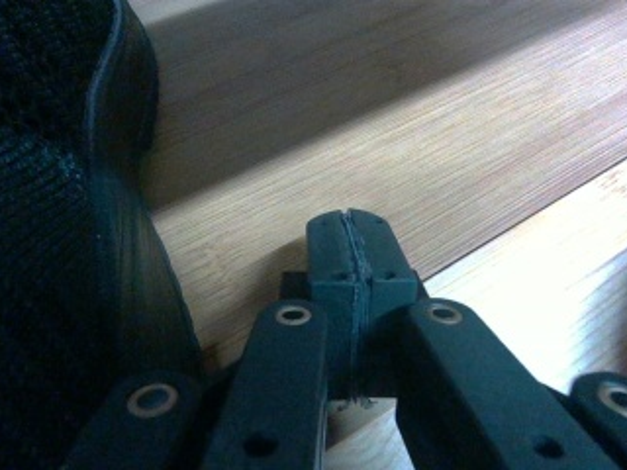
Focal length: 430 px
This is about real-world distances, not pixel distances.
- line length the point at column 341, row 326 to the point at column 53, row 380: 49 mm.
- line length the point at column 373, row 349 to the point at column 416, row 235: 51 mm.
- line length the point at column 189, row 208 to the point at column 106, row 349: 61 mm.
- which nearer the point at column 53, row 380 vs the point at column 300, row 163: The point at column 53, row 380.
- the point at column 341, row 326 depth (from camera): 78 mm.
